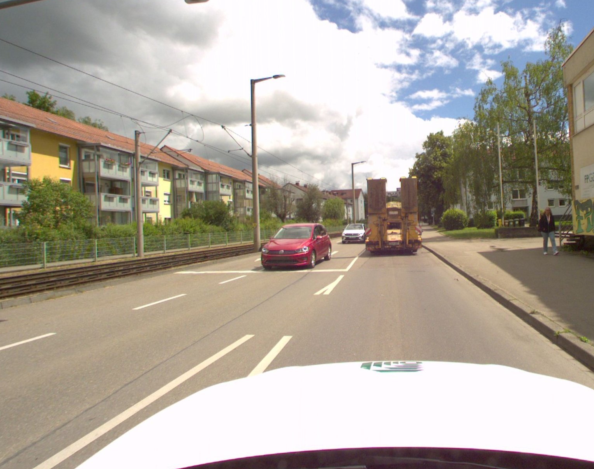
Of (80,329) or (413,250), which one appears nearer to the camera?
(80,329)

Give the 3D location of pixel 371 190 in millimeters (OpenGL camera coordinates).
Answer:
(3325, 1865, -16077)

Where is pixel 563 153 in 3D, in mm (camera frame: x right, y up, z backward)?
(18704, 5583, -22927)

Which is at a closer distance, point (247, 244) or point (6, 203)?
point (6, 203)

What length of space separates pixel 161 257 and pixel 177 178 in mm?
24248

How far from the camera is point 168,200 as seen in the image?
151 feet

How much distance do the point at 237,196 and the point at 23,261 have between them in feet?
123

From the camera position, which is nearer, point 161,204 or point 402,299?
point 402,299

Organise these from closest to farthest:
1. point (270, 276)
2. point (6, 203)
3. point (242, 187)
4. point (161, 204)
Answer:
point (270, 276) < point (6, 203) < point (161, 204) < point (242, 187)

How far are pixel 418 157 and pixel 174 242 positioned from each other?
148 feet

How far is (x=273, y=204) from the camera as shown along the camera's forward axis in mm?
54495

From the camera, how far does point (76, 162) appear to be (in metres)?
34.6

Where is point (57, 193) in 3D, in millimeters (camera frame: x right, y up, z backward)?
(-13804, 2539, -26792)

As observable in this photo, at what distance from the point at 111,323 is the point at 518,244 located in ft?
58.4

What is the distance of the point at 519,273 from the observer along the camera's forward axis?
28.3 feet

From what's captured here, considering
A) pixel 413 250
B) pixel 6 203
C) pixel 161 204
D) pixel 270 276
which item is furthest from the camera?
pixel 161 204

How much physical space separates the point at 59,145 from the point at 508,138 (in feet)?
115

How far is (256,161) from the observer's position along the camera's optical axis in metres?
21.9

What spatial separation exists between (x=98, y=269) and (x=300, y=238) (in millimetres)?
9315

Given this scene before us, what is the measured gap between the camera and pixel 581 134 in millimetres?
13454

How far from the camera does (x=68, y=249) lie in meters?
22.9

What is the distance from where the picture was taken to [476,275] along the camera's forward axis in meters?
9.33

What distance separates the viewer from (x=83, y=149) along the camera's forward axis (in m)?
34.4
